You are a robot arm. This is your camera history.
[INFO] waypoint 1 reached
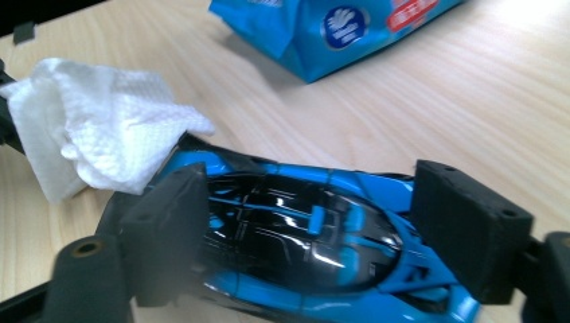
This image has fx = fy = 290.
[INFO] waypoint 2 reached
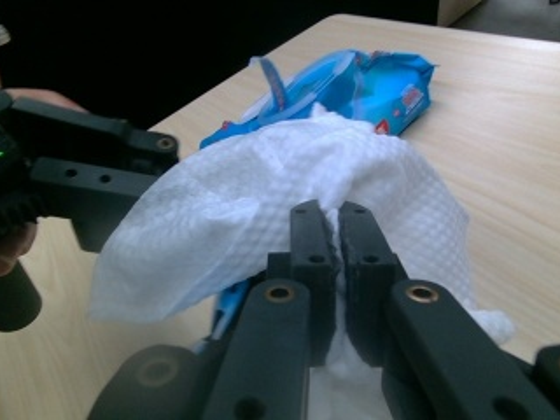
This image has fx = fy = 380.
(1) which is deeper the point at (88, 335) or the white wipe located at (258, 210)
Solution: The point at (88, 335)
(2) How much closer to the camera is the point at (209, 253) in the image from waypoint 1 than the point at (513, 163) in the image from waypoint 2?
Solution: 179 mm
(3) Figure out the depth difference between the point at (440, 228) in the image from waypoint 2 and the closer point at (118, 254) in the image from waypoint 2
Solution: 25 mm
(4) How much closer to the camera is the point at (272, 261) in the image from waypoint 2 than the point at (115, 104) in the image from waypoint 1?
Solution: 52 mm
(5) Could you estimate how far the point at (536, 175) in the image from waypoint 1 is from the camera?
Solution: 142 mm
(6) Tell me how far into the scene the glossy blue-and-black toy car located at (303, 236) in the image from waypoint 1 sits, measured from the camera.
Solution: 104 mm
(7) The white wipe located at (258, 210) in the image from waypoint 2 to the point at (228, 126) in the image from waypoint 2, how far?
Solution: 257 mm
